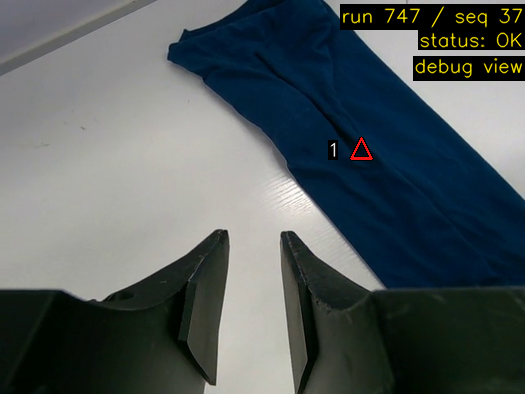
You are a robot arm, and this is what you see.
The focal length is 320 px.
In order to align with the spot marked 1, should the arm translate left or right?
right
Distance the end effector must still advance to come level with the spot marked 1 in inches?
7.5 in
